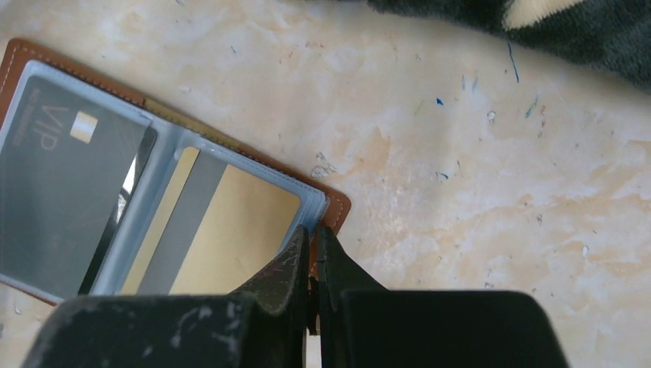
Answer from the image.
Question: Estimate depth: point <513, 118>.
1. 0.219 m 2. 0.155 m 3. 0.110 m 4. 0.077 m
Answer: 2

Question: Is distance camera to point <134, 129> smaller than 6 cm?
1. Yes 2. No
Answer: 2

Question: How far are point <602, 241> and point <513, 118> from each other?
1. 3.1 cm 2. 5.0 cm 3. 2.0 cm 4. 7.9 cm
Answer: 4

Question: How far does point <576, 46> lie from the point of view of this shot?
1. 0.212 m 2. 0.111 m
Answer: 2

